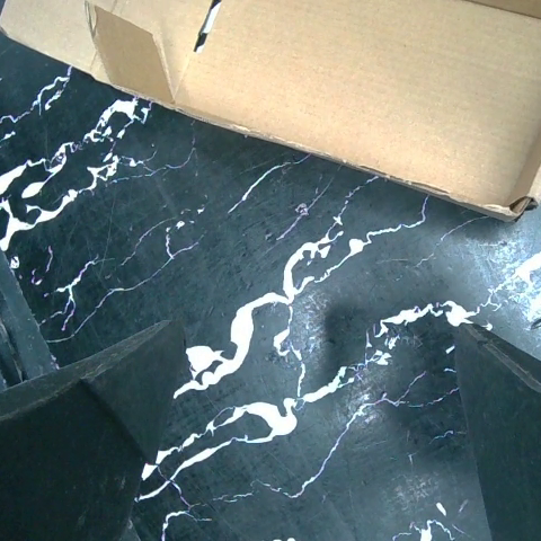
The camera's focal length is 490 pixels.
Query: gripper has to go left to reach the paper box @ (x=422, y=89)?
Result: no
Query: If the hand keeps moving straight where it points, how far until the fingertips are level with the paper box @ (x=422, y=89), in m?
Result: about 0.129 m
